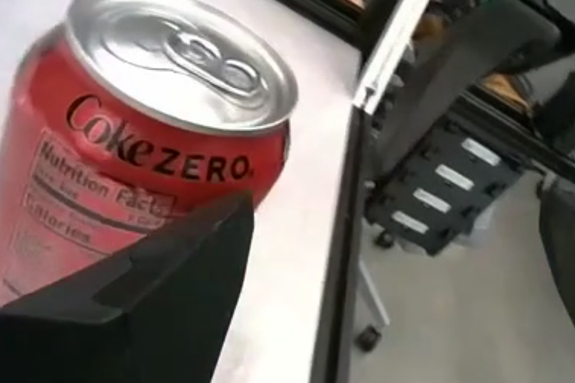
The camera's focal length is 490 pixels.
Shift the hand to face the can near 139,186: how much over and up or down?
A: right 4.9 cm / up 1.2 cm
B: left 4.9 cm / up 1.2 cm
-> B
